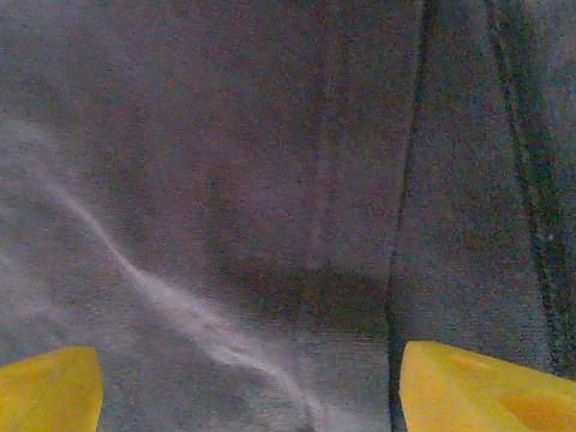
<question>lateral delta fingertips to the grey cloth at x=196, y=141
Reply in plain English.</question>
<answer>Probably 0.015 metres left.</answer>
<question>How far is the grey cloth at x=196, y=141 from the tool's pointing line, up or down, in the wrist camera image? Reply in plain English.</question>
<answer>0.023 metres up.</answer>
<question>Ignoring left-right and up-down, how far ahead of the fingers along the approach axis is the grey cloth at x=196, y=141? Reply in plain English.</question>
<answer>Something like 0.066 metres.</answer>
